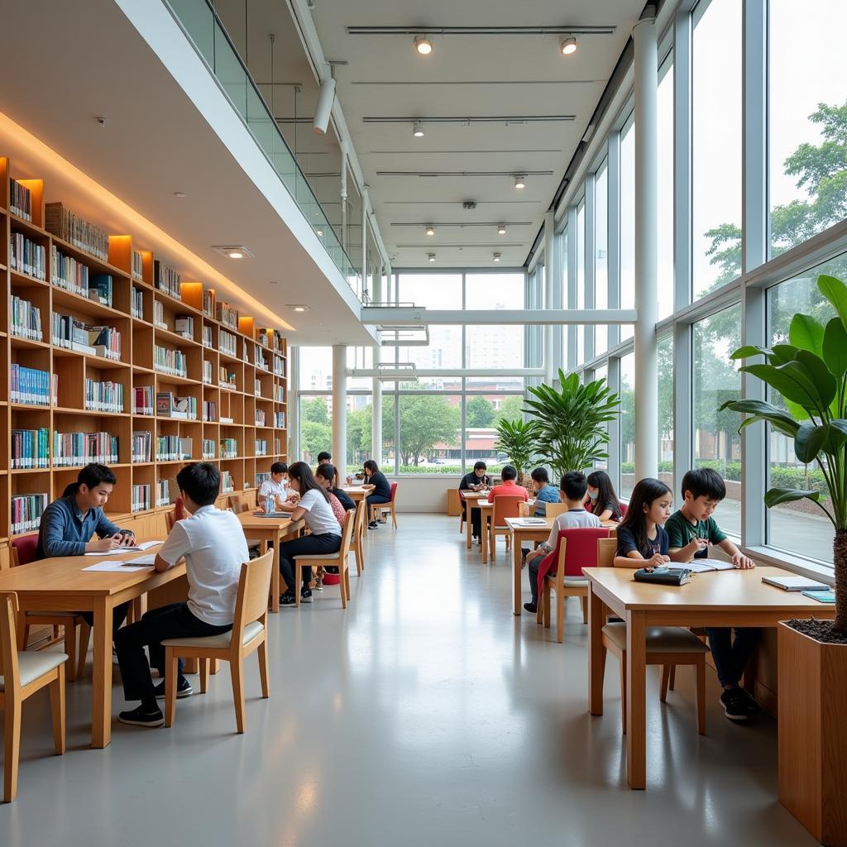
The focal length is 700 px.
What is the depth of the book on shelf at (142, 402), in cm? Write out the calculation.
Endpoints: (143, 385), (143, 415)
Actual size ≈ 26.7 cm
Size in pixels = 415 − 385 = 30 px
Depth = focal length × actual size / size in pixels = 700 × 26.7 / 30 = 623.0 cm
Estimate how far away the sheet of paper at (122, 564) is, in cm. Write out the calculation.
Endpoints: (82, 570), (154, 560)
Actual size ≈ 36.7 cm
Size in pixels = √((154 − 82)² + (570 − 560)²) = 73 px
Depth = focal length × actual size / size in pixels = 700 × 36.7 / 73 = 351.9 cm
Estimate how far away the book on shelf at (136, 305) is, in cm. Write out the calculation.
Endpoints: (137, 288), (137, 319)
Actual size ≈ 27.4 cm
Size in pixels = 319 − 288 = 31 px
Depth = focal length × actual size / size in pixels = 700 × 27.4 / 31 = 618.7 cm
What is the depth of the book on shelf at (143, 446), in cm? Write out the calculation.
Endpoints: (141, 431), (141, 462)
Actual size ≈ 28.8 cm
Size in pixels = 462 − 431 = 31 px
Depth = focal length × actual size / size in pixels = 700 × 28.8 / 31 = 650.3 cm
